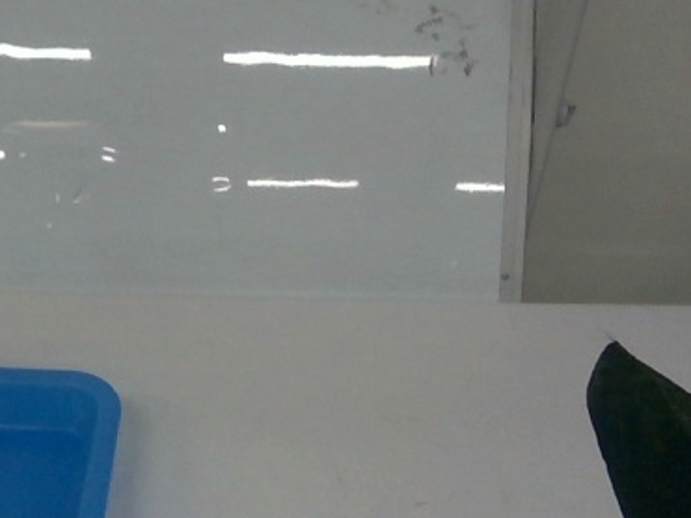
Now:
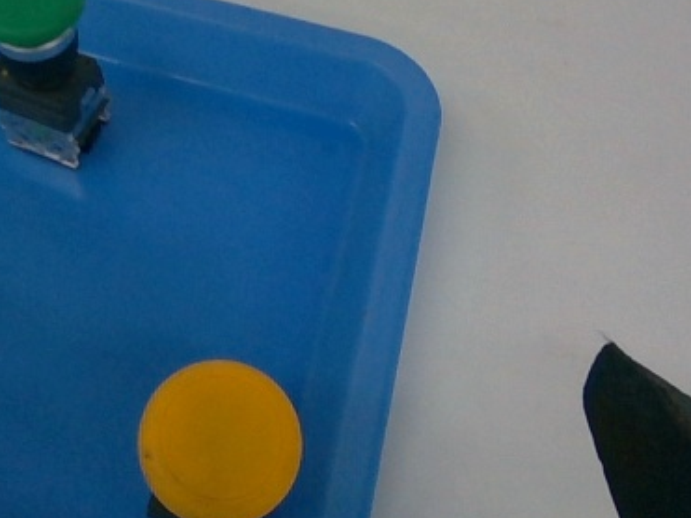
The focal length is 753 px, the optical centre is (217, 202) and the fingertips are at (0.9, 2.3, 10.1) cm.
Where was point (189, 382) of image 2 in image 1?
out of view
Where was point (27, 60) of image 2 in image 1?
out of view
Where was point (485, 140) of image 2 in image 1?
[163, 423]
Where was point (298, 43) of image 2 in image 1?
[26, 382]
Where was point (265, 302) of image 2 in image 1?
out of view
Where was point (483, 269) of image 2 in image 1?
[166, 506]
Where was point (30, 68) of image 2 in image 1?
out of view
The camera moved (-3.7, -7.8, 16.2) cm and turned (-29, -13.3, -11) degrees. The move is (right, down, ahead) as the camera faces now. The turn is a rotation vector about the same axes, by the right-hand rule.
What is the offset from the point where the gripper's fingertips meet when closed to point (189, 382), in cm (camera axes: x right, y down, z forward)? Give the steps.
In image 1: out of view, so can't triangulate
Depth: about 18.2 cm
Right of the camera = (x - centre x) * depth / focal length = (189 - 217) * 18.2 / 753 = -0.7 cm
Down from the camera = (y - centre y) * depth / focal length = (382 - 202) * 18.2 / 753 = 4.4 cm
From the fingertips = (right, down, depth) - fingertips = (-0.7, 4.4, 18.2) - (0.9, 2.3, 10.1) = (-1.6, 2.1, 8.1) cm
Is that point where the fingertips would close? no
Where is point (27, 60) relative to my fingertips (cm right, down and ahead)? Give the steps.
In image 1: out of view, so can't triangulate
Depth: about 25.3 cm
Right of the camera = (x - centre x) * depth / focal length = (27 - 217) * 25.3 / 753 = -6.4 cm
Down from the camera = (y - centre y) * depth / focal length = (60 - 202) * 25.3 / 753 = -4.8 cm
From the fingertips = (right, down, depth) - fingertips = (-6.4, -4.8, 25.3) - (0.9, 2.3, 10.1) = (-7.3, -7.1, 15.2) cm
Is that point where the fingertips would close? no
